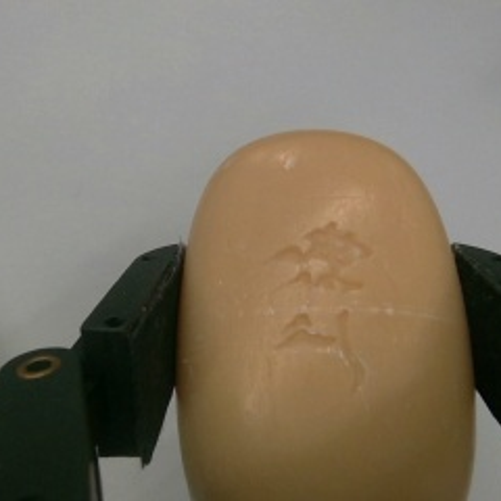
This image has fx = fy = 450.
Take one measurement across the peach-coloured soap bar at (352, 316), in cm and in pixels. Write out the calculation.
True size ≈ 5.1 cm
Opposite edges: (182, 316), (464, 316)
Apparent size = 464 - 182 = 282 px
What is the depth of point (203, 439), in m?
0.073
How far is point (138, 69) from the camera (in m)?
0.276
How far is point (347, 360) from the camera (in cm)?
7.2
